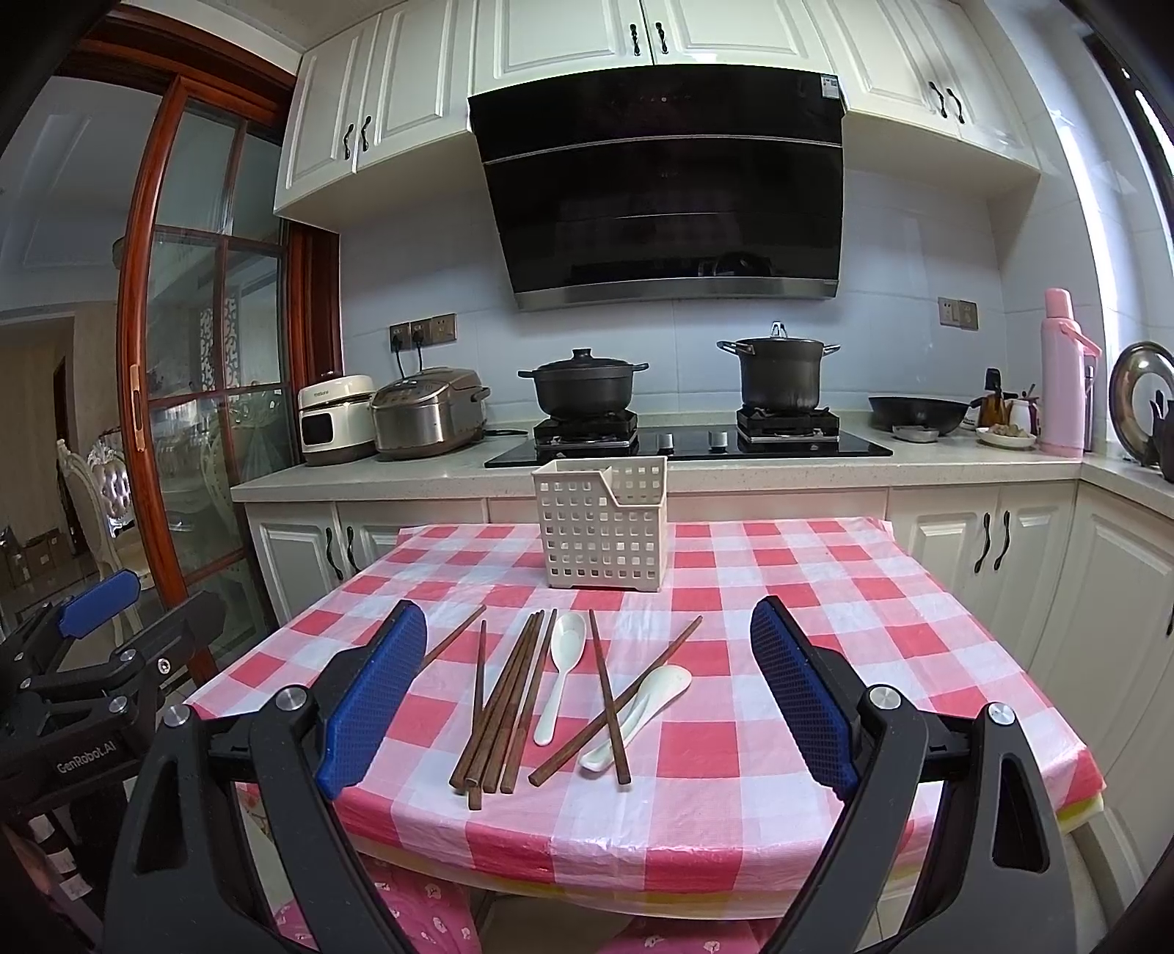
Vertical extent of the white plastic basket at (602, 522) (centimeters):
15
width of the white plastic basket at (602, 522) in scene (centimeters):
15
